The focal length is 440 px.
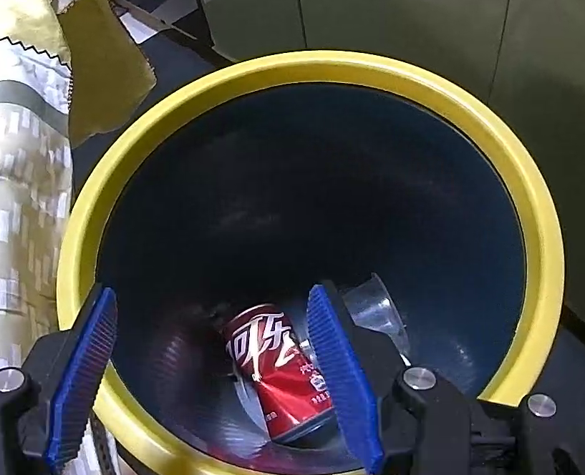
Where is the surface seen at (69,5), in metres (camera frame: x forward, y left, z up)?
(0.325, 0.199, 0.213)

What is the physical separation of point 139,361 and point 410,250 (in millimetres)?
194

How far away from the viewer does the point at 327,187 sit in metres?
0.29

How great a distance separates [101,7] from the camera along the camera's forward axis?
1.223 feet

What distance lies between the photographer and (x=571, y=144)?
517 mm

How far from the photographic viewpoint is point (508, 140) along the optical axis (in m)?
0.20

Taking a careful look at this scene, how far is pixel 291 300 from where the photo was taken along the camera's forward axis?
0.37 metres

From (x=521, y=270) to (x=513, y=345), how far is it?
3.9 cm

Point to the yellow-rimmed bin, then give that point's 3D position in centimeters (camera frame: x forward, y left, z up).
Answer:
[533,203], at (18.1, -11.2, 1.2)

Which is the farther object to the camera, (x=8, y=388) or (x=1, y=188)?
(x=1, y=188)

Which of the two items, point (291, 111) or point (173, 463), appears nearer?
point (173, 463)

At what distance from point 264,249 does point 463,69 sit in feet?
1.51

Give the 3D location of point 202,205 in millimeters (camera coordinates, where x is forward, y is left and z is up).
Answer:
(271, 56, 20)

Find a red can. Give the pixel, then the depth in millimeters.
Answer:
(283, 375), 332 millimeters

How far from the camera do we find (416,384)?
0.267 feet

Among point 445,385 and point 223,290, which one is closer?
point 445,385

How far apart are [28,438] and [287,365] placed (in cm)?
28.6

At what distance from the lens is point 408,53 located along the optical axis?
65.3cm

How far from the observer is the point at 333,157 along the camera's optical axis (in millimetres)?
277
